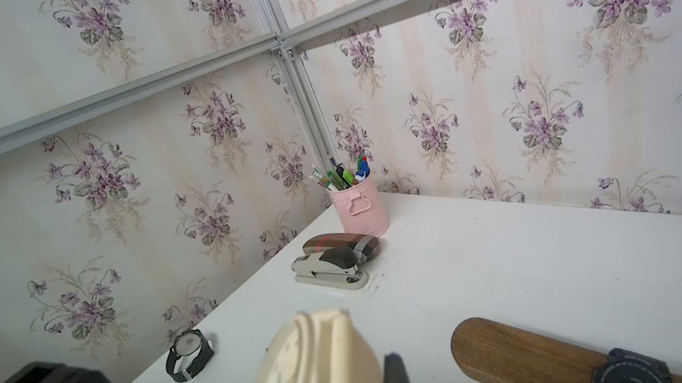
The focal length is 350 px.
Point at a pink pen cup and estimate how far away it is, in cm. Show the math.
Position in the image: (361, 210)
Edges: (339, 219), (381, 202)
Size in the image = √((381 - 339)² + (219 - 202)²) = 45 px
Real size ≈ 8.5 cm
Depth = focal length · real size / size in the image = 350 · 8.5 / 45 = 66.1 cm
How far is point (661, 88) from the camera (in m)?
0.469
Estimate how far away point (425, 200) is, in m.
0.746
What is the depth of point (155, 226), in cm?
65.1
